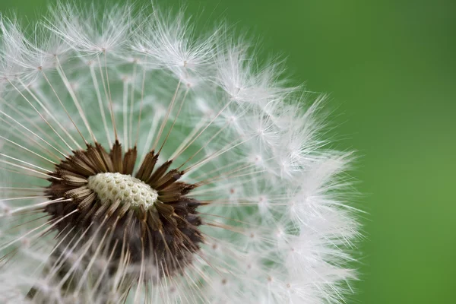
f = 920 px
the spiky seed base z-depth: 0.075 m.
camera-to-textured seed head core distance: 0.076 m.
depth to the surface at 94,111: 0.096 m.
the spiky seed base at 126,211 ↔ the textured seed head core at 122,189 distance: 0.002 m.
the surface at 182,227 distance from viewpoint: 0.077 m.
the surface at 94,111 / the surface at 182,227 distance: 0.024 m.
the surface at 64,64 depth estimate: 0.085 m.
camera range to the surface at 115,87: 0.093 m.
